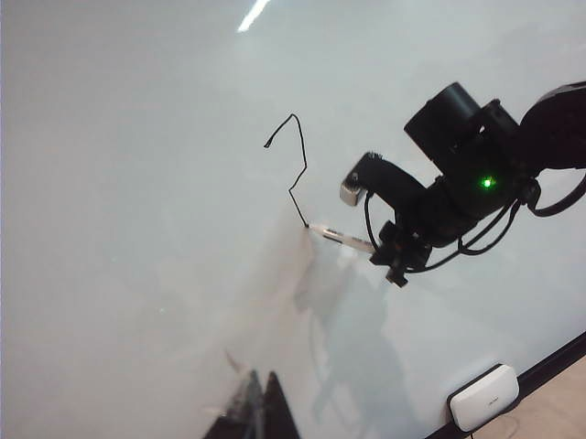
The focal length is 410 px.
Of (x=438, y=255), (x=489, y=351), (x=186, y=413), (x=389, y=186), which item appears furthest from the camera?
(x=489, y=351)

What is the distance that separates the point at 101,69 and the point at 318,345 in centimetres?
43.6

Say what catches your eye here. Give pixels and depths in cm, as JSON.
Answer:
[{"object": "marker pen", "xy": [341, 237], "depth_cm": 56.3}, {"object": "thin black angular stroke", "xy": [303, 150], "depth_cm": 54.1}]

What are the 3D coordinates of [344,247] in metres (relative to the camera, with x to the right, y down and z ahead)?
(0.061, 0.038, 0.580)

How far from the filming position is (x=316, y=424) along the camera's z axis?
599 millimetres

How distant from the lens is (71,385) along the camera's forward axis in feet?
1.57

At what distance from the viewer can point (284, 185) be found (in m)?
0.54

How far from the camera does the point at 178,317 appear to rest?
0.51m

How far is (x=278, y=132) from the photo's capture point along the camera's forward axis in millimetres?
527

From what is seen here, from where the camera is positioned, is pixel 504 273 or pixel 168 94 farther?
pixel 504 273

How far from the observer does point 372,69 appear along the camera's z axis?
561mm

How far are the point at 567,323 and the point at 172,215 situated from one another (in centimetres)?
71.4

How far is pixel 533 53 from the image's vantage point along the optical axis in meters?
0.65

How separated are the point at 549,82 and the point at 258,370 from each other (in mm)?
634

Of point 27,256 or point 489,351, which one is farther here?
point 489,351

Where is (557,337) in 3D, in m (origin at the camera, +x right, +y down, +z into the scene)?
(0.461, 0.212, 0.752)

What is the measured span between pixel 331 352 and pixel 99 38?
0.48 m

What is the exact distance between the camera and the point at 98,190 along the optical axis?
0.47 m
